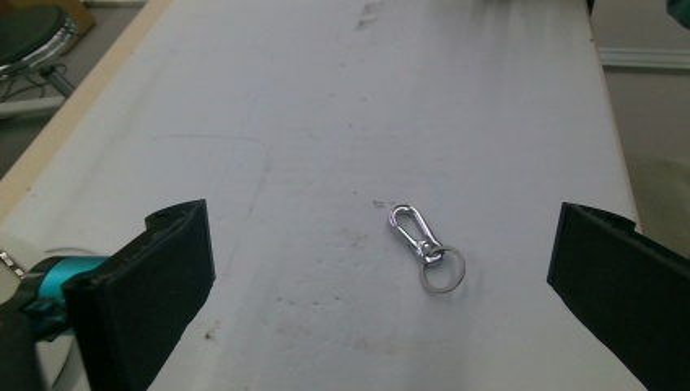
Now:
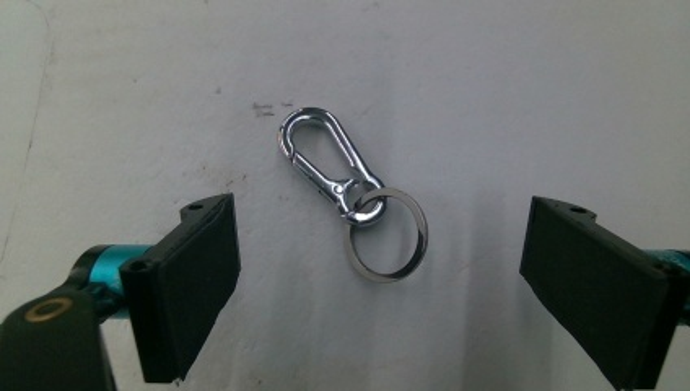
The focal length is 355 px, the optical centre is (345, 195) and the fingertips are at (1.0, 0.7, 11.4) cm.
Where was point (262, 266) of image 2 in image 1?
[373, 283]
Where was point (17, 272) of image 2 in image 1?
[235, 274]
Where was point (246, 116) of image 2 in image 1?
[369, 206]
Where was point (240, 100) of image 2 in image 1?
[366, 198]
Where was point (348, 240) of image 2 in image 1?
[421, 271]
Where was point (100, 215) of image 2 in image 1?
[284, 249]
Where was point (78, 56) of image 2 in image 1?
[282, 169]
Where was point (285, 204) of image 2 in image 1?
[388, 252]
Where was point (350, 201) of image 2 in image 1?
[424, 252]
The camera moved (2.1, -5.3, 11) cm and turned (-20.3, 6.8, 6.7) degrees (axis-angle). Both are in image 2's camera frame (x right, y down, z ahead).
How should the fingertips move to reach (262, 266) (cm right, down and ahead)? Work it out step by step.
Same point in image 1: (373, 283)
Lens distortion: small
Without the rotation = (373, 283) rotated by (20.3, -6.8, -6.7) degrees = (333, 154)
Parallax in y = 154 − 266 = -112 px
Pixels from centre = 154 − 195 = -41 px
Depth = (focal length × move down − pixels from centre × move ahead) / parallax = (355 × (-5.3) − (-41) × 11) / (-112) = (-1881.5 − (-451)) / (-112) = -1430.5 / (-112) = 12.8 cm
Right of the camera = (x − centre x) × depth / focal length = (262 − 345) × 12.8 / 355 = -3.0 cm
Down from the camera = (y − centre y) × depth / focal length = (266 − 195) × 12.8 / 355 = 2.6 cm
From the fingertips = (right, down, depth) − fingertips = (-3.0, 2.6, 12.8) − (1.0, 0.7, 11.4) = (-4.0, 1.9, 1.4) cm
Between the fingers? no
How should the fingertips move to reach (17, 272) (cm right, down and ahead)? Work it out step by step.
Same point in image 1: (235, 274)
Lens distortion: small
Without the rotation = (235, 274) rotated by (20.3, -6.8, -6.7) degrees = (192, 163)
Parallax in x = 192 − 17 = 175 px
Pixels from centre = 192 − 345 = -153 px
Depth = (focal length × move right − pixels from centre × move ahead) / parallax = (355 × 2.1 − (-153) × 11) / 175 = (745.5 − (-1683)) / 175 = 2428.5 / 175 = 13.9 cm
Right of the camera ≈ -13.0 cm
Down from the camera ≈ 3.1 cm
From the fingertips = (right, down, depth) − fingertips = (-13.0, 3.1, 13.9) − (1.0, 0.7, 11.4) = (-14.0, 2.4, 2.5) cm
Between the fingers? no
